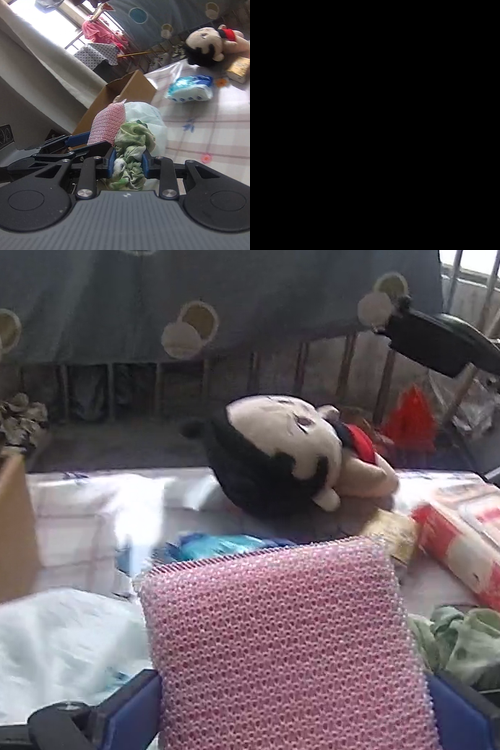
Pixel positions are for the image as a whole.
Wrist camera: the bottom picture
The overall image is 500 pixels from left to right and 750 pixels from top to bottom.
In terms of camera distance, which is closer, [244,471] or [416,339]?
[244,471]

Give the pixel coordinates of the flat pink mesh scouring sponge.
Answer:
(285,669)

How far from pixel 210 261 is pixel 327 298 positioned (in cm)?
36.8

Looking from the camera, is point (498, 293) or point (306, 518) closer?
point (306, 518)

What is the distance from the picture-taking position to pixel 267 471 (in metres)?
0.51

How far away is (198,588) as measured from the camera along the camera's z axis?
6.13 inches

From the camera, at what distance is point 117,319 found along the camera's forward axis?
1.47 meters

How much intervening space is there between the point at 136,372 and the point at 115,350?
5.10 inches

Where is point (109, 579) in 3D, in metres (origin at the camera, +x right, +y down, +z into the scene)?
(-0.129, 0.071, 0.479)

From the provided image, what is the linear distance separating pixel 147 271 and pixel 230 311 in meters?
0.27

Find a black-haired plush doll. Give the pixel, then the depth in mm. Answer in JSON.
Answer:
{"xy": [291, 456], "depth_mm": 516}

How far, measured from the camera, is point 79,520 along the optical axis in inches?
21.72

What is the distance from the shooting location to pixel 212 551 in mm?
437

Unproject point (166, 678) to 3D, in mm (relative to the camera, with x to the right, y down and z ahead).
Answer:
(-23, 48, 140)

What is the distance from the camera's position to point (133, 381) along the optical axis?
1652 millimetres

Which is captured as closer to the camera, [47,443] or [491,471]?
[491,471]

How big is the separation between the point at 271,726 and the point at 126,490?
49.4 centimetres

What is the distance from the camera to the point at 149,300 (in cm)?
145.2

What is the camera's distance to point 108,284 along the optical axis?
4.614ft
